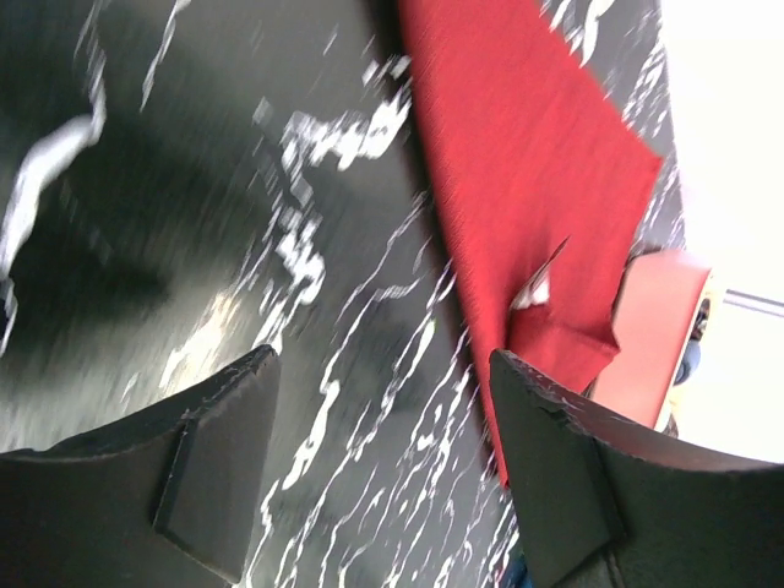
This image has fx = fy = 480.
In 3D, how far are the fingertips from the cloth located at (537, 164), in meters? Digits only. 0.215
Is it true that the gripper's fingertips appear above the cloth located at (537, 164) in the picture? no
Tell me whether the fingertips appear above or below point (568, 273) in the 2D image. below
